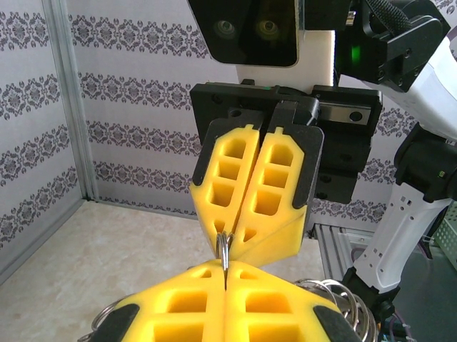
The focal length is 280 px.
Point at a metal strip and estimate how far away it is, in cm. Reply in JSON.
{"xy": [68, 88], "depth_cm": 74.5}
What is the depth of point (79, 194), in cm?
89.3
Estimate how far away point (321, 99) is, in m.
0.150
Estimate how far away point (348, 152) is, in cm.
15.4
